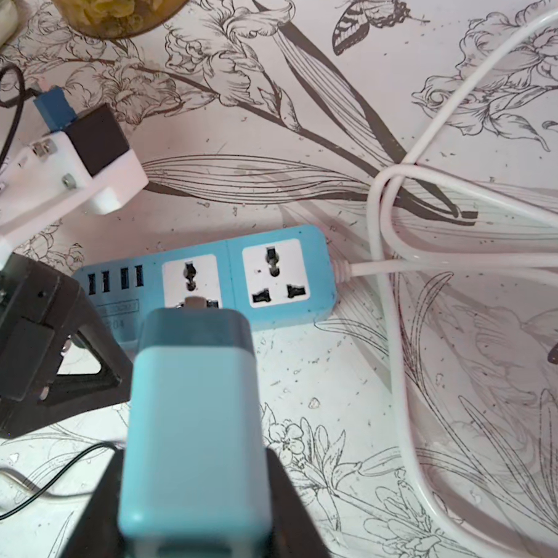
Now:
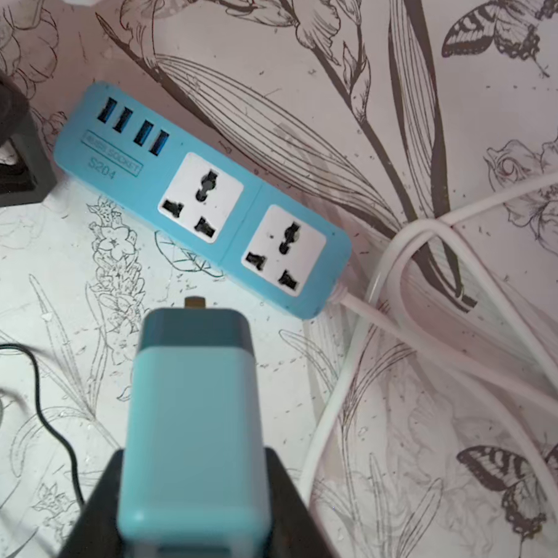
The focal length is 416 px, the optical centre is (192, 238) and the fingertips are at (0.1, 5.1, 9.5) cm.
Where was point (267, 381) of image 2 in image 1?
[324, 372]
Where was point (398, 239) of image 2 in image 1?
[371, 197]
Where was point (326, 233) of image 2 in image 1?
[296, 236]
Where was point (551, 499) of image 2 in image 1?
out of view
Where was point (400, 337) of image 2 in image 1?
[423, 270]
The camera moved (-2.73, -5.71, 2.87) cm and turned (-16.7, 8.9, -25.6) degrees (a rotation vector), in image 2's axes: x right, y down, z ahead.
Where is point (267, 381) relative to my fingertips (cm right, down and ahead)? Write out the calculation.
In image 1: (324, 372)
Lens distortion: small
Without the rotation = (324, 372) rotated by (16.7, -8.9, 25.6) degrees = (213, 274)
Parallax in y = 274 - 381 = -107 px
Pixels from centre = 274 - 238 = 36 px
Depth = (focal length × move down - pixels from centre × move ahead) / parallax = (416 × (-5.71) - 36 × 2.87) / (-107) = (-2375.36 - 103.32) / (-107) = -2478.68 / (-107) = 23.2 cm
Right of the camera ≈ 4.2 cm
Down from the camera ≈ 7.5 cm
From the fingertips = (right, down, depth) - fingertips = (4.2, 7.5, 23.2) - (0.1, 5.1, 9.5) = (4.1, 2.4, 13.7) cm
Between the fingers? no
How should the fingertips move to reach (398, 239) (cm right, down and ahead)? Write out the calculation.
In image 1: (371, 197)
Lens distortion: small
Without the rotation = (371, 197) rotated by (16.7, -8.9, 25.6) degrees = (333, 147)
Parallax in y = 147 - 239 = -92 px
Pixels from centre = 147 - 238 = -91 px
Depth = (focal length × move down - pixels from centre × move ahead) / parallax = (416 × (-5.71) - (-91) × 2.87) / (-92) = (-2375.36 - (-261.17)) / (-92) = -2114.19 / (-92) = 23.0 cm
Right of the camera = (x - centre x) × depth / focal length = (398 - 192) × 23.0 / 416 = 11.4 cm
Down from the camera = (y - centre y) × depth / focal length = (239 - 238) × 23.0 / 416 = 0.1 cm
From the fingertips = (right, down, depth) - fingertips = (11.4, 0.1, 23.0) - (0.1, 5.1, 9.5) = (11.3, -5.0, 13.5) cm
Between the fingers? no
